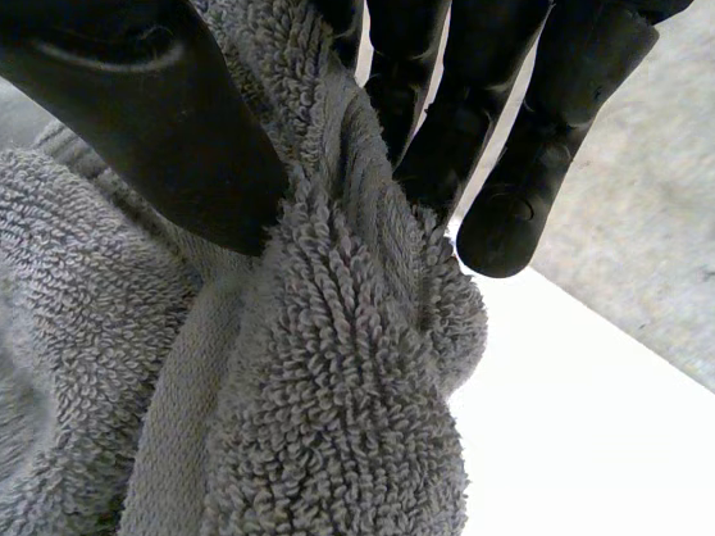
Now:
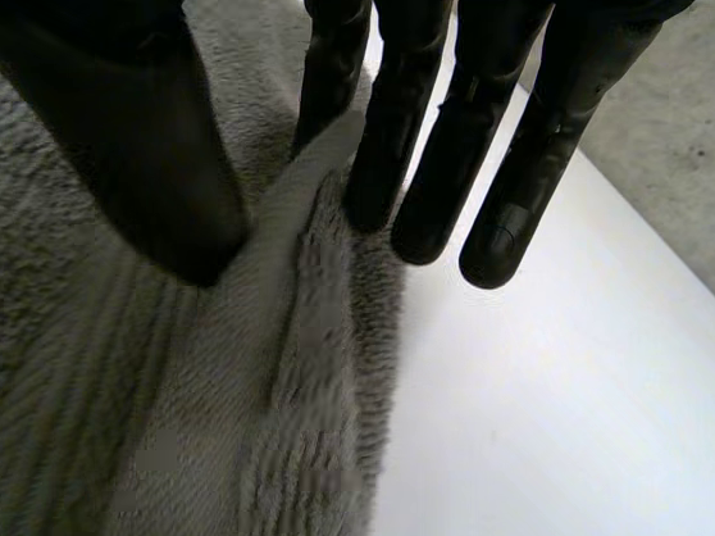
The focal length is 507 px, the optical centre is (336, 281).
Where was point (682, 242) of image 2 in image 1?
[547, 268]
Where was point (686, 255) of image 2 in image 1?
[553, 278]
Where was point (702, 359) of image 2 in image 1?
[581, 356]
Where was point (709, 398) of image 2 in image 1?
[592, 386]
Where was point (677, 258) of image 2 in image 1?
[546, 281]
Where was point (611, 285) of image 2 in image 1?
[491, 312]
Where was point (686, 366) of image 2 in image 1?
[567, 364]
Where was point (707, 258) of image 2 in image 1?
[569, 276]
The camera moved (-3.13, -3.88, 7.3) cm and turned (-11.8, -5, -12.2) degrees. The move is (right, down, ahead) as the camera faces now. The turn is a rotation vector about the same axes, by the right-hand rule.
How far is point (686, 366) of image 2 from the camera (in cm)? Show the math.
Same point in image 1: (567, 364)
Lens distortion: small
With the camera's turn undone = (567, 364) rotated by (11.8, 5, 12.2) degrees = (604, 313)
Disparity in x = 604 − 686 = -82 px
Pixels from centre = 604 − 336 = 268 px
Depth = (focal length × move right − pixels from centre × move ahead) ÷ disparity = (507 × (-3.13) − 268 × 7.3) ÷ (-82) = (-1586.91 − 1956.4) ÷ (-82) = -3543.31 ÷ (-82) = 43.2 cm
